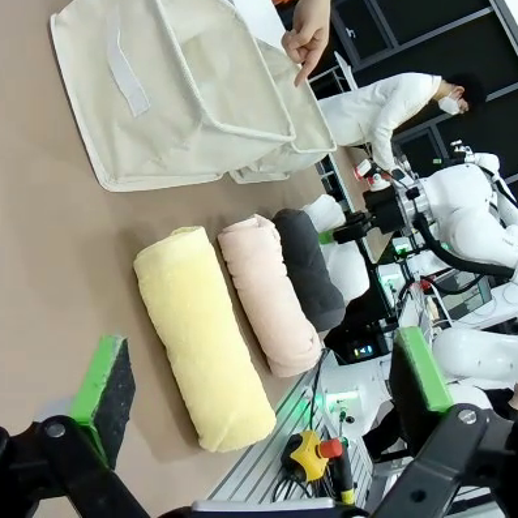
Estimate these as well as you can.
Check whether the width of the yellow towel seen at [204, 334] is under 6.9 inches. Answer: Yes.
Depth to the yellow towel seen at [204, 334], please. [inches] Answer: 16.7 inches.
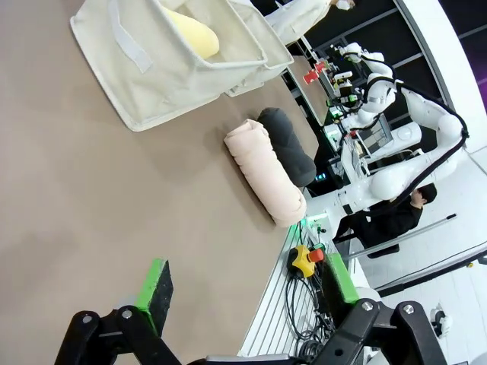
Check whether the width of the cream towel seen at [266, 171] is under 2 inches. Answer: No.
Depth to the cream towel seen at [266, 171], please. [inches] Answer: 19.6 inches.
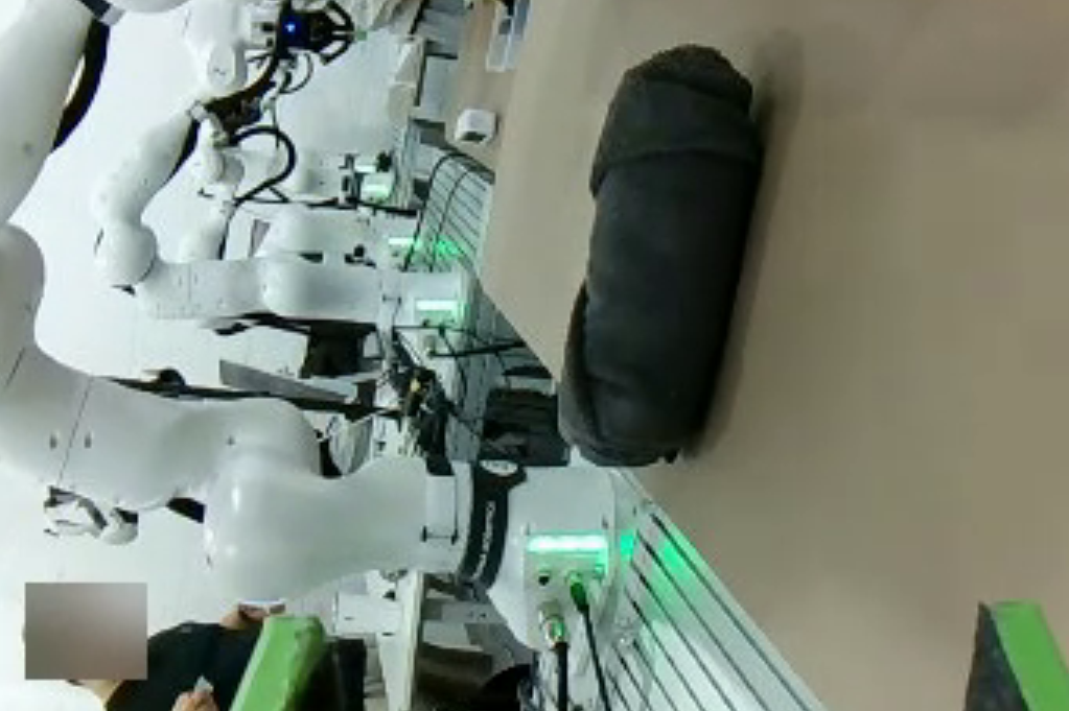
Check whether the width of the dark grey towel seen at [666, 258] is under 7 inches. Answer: Yes.
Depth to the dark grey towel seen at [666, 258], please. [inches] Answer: 21.5 inches.
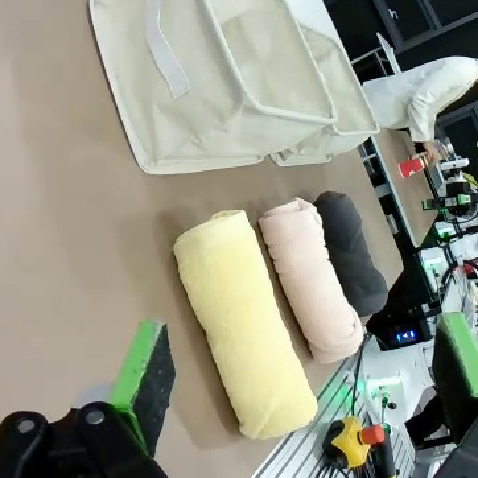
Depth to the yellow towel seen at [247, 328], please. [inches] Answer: 16.6 inches.
